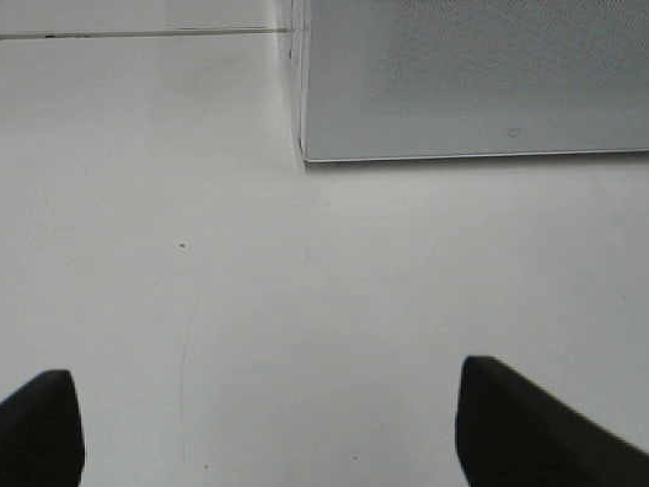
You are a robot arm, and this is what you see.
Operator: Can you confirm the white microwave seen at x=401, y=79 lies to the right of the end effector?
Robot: yep
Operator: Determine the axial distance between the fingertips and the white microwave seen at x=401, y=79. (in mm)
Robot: 385 mm
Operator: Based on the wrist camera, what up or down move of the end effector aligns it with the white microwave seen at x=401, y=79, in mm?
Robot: up: 42 mm
